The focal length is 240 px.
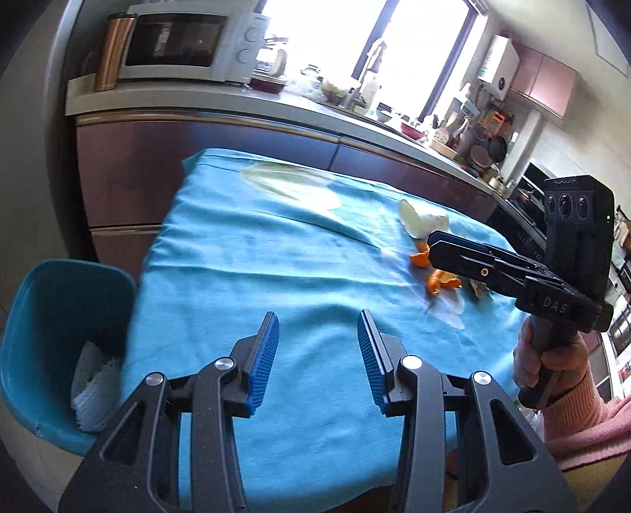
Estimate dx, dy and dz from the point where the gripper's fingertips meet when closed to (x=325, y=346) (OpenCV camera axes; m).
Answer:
(0.006, 0.033, 0.043)

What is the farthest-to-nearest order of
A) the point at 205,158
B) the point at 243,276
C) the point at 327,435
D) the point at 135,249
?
the point at 135,249 > the point at 205,158 > the point at 243,276 > the point at 327,435

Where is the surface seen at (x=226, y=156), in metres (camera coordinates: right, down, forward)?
(-0.145, -0.157, 0.344)

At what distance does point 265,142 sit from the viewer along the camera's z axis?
55.3cm

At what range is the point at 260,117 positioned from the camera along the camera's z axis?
1.652ft

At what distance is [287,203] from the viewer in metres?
0.302

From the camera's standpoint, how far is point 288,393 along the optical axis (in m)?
0.137

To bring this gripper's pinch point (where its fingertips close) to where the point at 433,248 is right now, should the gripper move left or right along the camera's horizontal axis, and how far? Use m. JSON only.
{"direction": "right", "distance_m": 0.073}

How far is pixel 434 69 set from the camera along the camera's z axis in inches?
48.28

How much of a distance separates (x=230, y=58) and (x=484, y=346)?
835 mm

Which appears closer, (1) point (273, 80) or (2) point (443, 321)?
(2) point (443, 321)

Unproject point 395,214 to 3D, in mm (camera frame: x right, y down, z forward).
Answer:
(139, -73, 417)

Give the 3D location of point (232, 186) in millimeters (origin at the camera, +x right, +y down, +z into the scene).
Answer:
(-111, -88, 290)

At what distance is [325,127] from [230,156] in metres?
0.350

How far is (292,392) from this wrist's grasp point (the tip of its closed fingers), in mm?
57

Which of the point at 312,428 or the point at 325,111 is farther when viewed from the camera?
the point at 325,111

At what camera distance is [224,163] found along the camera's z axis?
327mm

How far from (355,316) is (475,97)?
6.722ft

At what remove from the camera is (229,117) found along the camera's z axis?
0.468m

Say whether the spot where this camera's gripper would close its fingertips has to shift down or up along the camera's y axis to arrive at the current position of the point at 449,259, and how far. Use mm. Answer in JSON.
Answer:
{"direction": "up", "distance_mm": 32}

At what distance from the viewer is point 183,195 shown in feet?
0.791

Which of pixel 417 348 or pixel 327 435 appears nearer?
pixel 327 435

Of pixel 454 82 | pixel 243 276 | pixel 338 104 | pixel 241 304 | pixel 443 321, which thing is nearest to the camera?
pixel 241 304

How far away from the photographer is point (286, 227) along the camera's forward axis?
26.6 cm

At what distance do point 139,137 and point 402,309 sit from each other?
0.604 meters

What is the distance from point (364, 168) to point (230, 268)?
0.669 metres

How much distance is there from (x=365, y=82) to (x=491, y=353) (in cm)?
125.4
